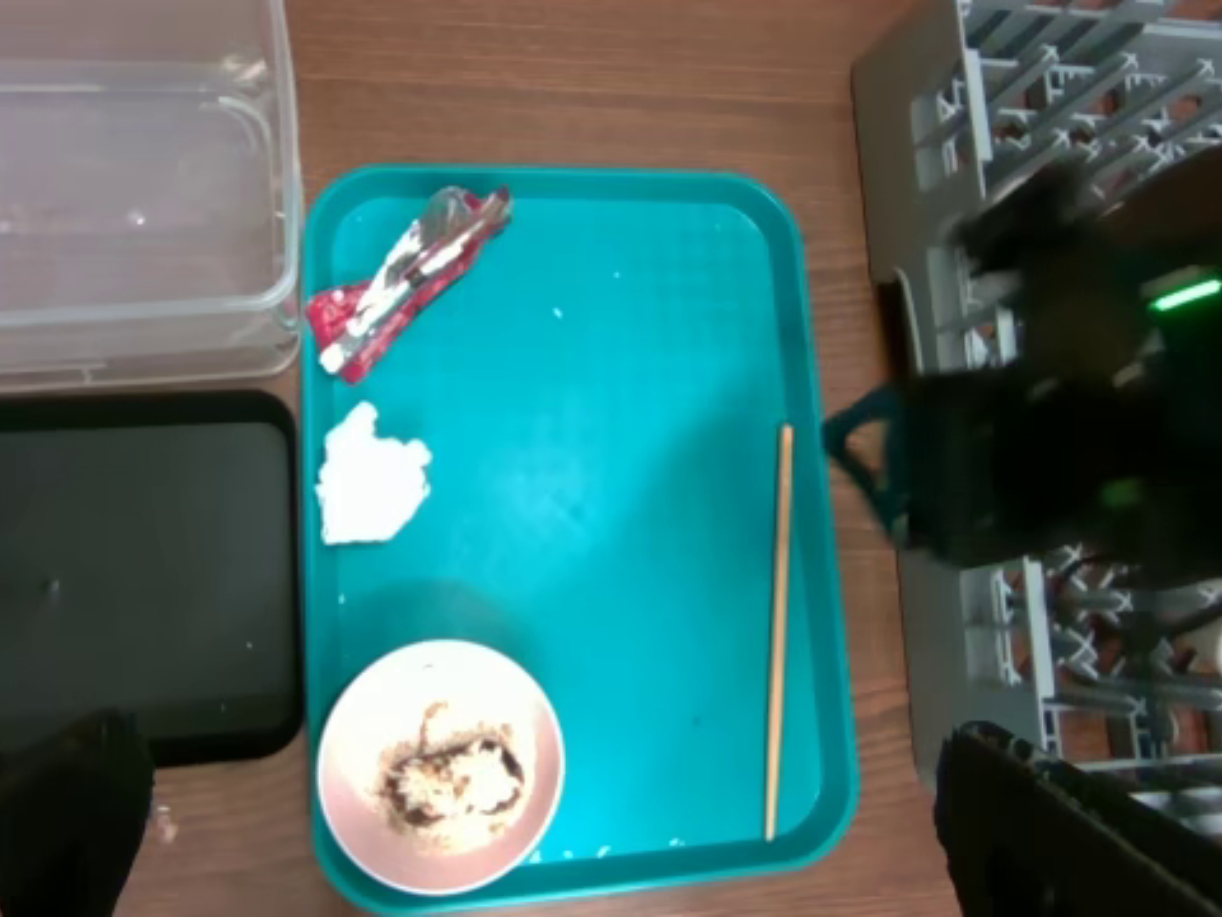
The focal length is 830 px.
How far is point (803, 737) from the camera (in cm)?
48.5
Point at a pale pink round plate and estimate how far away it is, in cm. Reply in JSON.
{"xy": [451, 673], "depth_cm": 43.4}
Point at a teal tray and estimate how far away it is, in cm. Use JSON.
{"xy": [599, 378], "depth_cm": 49.8}
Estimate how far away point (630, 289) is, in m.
0.510
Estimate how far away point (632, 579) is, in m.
0.483
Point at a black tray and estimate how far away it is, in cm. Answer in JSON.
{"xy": [16, 569], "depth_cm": 43.1}
